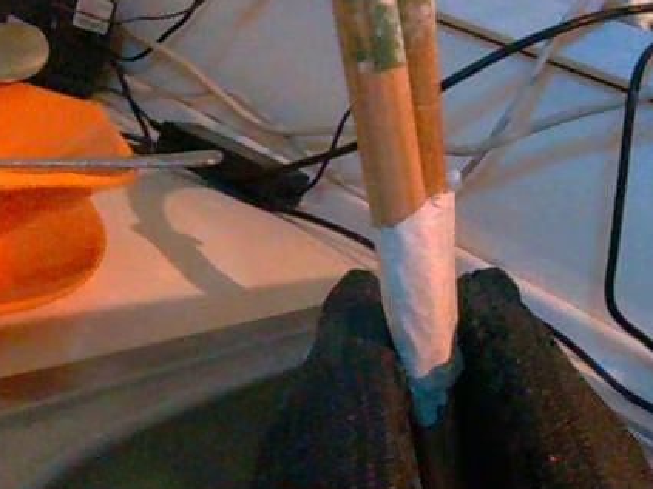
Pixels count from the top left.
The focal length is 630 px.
For the spot at pixel (10, 451) versus the spot at pixel (216, 56), closer to the camera is the spot at pixel (10, 451).
The spot at pixel (272, 374) has a depth from the camera of 308mm.
The spot at pixel (389, 53) appears at a camera distance of 67mm.
Looking at the spot at pixel (400, 252) and the spot at pixel (470, 255), what sits nearer the lens is the spot at pixel (400, 252).
The spot at pixel (40, 324) has a depth from the camera of 265mm.
